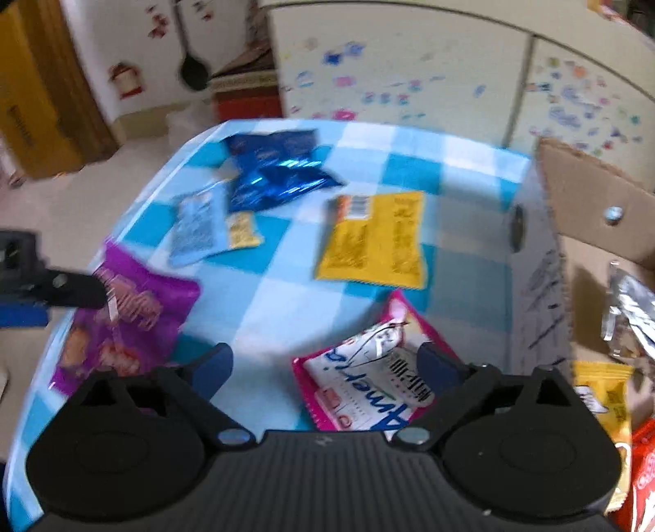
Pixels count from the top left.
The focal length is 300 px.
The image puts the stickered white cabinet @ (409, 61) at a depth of 23.8 centimeters.
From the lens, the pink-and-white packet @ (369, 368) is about 14.7 centimeters away.
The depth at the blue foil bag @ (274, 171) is 21.2 centimeters.
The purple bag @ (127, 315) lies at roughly 14.4 centimeters from the camera.
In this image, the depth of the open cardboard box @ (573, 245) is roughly 18.4 centimeters.
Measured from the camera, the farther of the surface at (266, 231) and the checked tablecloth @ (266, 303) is the surface at (266, 231).
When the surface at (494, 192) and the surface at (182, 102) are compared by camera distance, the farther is the surface at (182, 102).
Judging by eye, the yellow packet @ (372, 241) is 19.4 centimeters from the camera.
